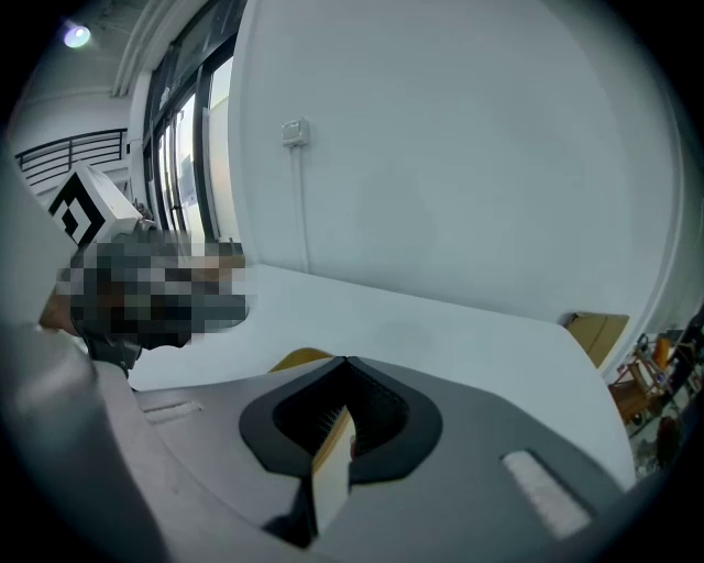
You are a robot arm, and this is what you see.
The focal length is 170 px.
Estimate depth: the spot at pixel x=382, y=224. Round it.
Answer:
Approximately 48cm.
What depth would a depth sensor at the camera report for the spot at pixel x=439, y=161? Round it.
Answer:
Approximately 35cm.
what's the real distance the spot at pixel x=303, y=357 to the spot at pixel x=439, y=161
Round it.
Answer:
Approximately 53cm.
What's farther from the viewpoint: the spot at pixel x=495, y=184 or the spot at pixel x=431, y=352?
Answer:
The spot at pixel x=495, y=184.
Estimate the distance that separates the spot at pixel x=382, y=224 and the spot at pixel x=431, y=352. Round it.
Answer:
Approximately 36cm.
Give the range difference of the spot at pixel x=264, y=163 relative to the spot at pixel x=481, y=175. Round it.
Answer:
Approximately 19cm.
